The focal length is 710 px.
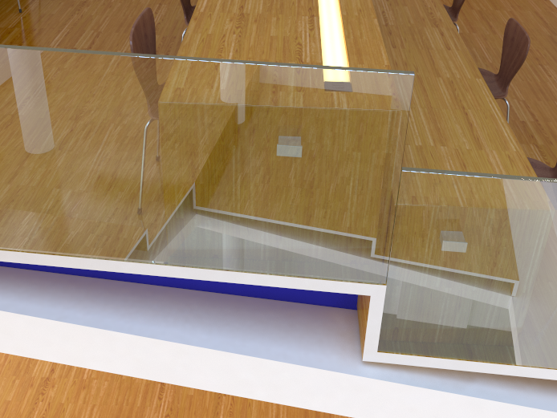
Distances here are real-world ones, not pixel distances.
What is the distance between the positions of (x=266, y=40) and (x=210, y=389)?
1.34 metres

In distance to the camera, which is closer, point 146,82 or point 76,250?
point 146,82

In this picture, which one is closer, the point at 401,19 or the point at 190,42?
the point at 190,42

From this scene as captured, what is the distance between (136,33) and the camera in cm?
249

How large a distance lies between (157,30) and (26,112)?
2352mm

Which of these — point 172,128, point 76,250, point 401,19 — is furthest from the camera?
point 401,19

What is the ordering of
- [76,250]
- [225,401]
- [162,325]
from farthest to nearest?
[225,401] → [162,325] → [76,250]

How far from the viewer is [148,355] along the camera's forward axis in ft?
8.76

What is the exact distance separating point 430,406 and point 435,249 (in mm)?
673

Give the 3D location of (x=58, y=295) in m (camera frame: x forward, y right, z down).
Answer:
(2.73, -0.84, 0.33)

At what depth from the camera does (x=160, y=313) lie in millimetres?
2732

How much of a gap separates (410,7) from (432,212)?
2.12 metres

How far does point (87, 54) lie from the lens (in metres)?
2.08

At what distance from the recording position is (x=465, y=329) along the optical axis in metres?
2.51

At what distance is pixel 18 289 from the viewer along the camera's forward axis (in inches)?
108

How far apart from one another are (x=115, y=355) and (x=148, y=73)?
3.76 feet

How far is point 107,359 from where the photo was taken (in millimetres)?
2704

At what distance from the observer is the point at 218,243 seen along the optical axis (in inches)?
95.1

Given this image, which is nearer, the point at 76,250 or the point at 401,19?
the point at 76,250

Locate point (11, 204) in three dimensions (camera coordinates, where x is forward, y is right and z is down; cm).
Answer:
(241, -91, -2)

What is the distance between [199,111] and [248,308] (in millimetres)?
971

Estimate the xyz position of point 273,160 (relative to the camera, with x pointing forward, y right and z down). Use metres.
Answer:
(2.21, -0.02, -0.15)

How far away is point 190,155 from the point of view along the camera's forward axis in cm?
223
